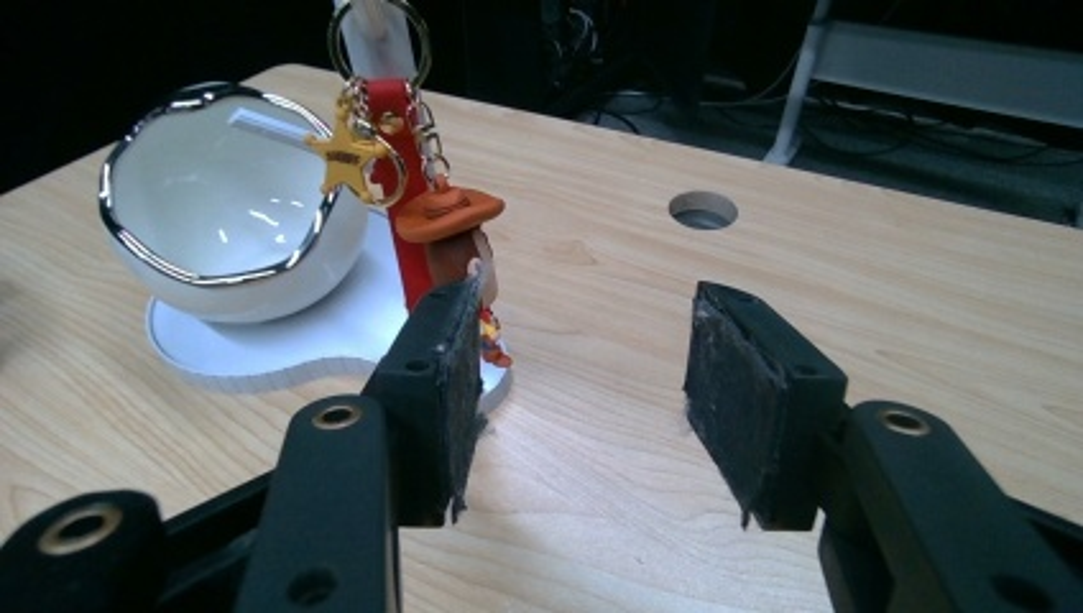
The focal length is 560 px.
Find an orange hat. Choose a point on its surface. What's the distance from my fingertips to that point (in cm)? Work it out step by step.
Where the fingertips would meet: at (584, 338), depth ~ 11.2 cm
Orange hat: at (448, 210), depth ~ 18.4 cm
Forward = object depth - fingertip depth = 18.4 - 11.2 = 7.2 cm
Right of the fingertips ~ -3.9 cm
Down from the fingertips ~ -3.8 cm
Total distance = sqrt(forward**2 + right**2 + down**2) = sqrt(7.2**2 + (-3.9)**2 + (-3.8)**2) = 9.0 cm
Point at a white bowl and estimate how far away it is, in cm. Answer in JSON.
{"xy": [236, 241], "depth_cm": 34.8}
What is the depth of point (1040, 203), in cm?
142.6
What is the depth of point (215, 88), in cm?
29.7
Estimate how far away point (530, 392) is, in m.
0.301
